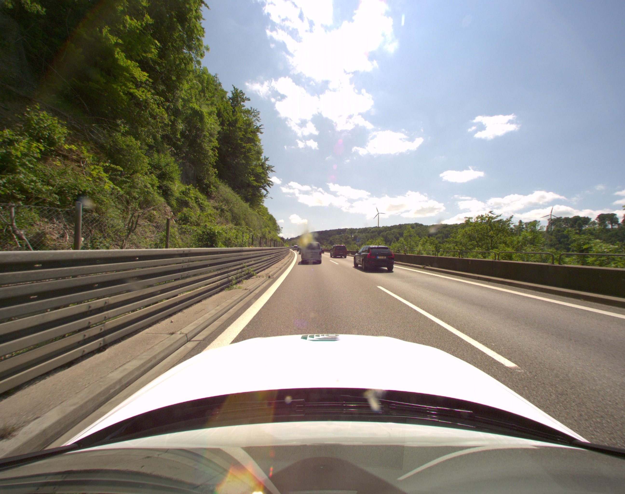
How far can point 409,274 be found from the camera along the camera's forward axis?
1268 cm

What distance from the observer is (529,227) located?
17618mm

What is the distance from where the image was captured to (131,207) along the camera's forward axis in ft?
34.1

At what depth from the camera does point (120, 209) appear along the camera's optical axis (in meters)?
9.99

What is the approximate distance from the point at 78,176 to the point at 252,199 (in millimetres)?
36554

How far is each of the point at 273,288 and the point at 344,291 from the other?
265 centimetres

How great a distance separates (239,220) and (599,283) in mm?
22325

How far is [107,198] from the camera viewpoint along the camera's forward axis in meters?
8.70

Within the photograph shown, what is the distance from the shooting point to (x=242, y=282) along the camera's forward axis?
30.2 feet

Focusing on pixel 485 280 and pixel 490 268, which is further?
pixel 490 268

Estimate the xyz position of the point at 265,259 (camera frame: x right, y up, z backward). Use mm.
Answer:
(-3124, -837, -14137)

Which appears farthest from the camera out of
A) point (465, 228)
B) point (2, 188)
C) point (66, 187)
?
point (465, 228)

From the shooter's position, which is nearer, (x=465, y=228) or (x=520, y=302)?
(x=520, y=302)

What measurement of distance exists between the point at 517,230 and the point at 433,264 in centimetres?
1345

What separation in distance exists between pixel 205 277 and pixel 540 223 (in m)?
22.4

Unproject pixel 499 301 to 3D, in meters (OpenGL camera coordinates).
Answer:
(4.91, -1.49, -6.30)

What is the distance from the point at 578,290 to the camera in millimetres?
6937

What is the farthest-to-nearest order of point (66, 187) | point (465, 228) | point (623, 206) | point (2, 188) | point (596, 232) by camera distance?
point (465, 228) → point (596, 232) → point (623, 206) → point (66, 187) → point (2, 188)

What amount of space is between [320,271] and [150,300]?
11.1 m

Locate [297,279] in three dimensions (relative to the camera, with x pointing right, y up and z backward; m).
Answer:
(-0.91, -1.58, -10.91)

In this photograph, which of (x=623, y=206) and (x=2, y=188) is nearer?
(x=2, y=188)

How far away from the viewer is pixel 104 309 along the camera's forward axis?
3.24 metres

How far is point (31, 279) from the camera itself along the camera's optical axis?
2333mm
